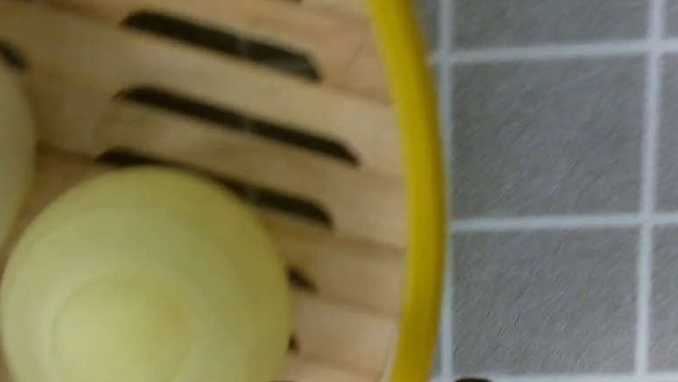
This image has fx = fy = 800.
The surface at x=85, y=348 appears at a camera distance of 14.6 cm.
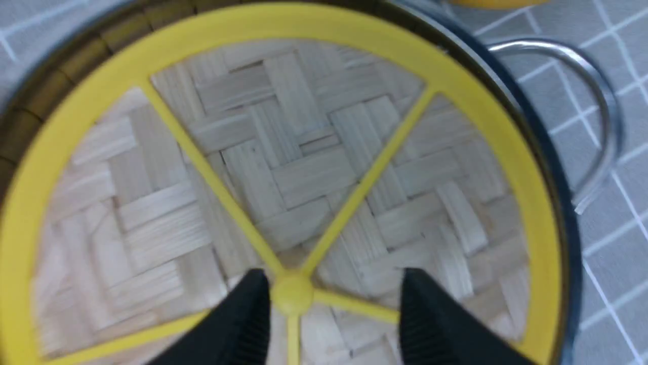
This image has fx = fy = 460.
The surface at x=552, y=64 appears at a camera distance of 29.9 cm.
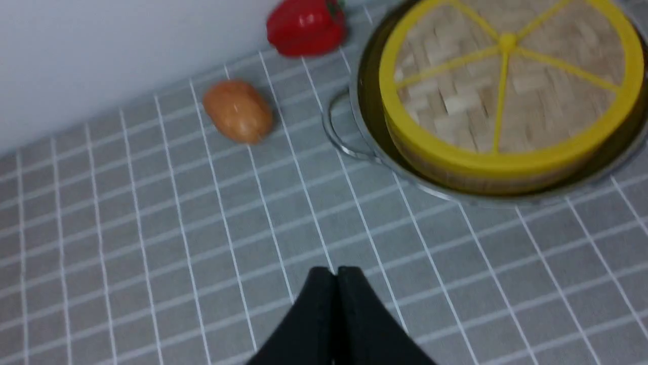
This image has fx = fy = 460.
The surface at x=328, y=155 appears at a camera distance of 50.3 cm.
